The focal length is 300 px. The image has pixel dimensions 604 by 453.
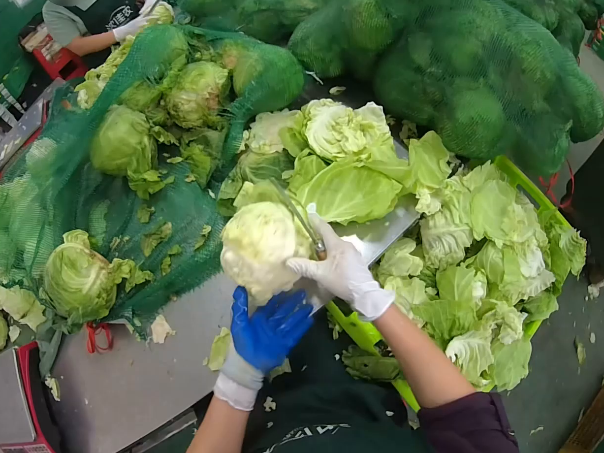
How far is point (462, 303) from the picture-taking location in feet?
1.606

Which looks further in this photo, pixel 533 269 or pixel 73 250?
pixel 533 269

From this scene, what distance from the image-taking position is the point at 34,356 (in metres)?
0.455

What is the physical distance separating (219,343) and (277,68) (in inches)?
21.24

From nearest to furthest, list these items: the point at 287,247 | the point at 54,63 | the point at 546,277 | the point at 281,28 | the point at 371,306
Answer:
1. the point at 371,306
2. the point at 287,247
3. the point at 546,277
4. the point at 281,28
5. the point at 54,63

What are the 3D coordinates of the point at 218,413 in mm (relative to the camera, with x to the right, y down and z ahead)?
(-112, 259, 349)

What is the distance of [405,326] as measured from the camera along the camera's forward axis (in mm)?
356

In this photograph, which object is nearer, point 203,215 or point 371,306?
point 371,306

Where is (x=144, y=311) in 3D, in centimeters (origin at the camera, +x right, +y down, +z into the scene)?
(-30.7, 16.7, 51.8)

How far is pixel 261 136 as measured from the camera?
62.6 centimetres

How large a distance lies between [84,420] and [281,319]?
1.712ft

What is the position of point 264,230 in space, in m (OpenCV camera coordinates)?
(-0.050, 0.005, 0.404)

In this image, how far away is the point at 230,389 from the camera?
363 millimetres

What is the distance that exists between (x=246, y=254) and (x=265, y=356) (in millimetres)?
150

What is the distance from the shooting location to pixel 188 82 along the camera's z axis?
567 mm

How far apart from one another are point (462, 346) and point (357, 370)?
0.743 feet

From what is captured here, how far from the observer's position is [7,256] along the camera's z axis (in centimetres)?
47.0

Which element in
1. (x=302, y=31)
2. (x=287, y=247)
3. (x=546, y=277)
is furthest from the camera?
(x=302, y=31)

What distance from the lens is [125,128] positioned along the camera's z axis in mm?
548

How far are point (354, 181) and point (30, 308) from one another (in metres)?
0.850

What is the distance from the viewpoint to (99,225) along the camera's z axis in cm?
60.9

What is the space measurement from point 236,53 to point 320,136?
32.3 cm
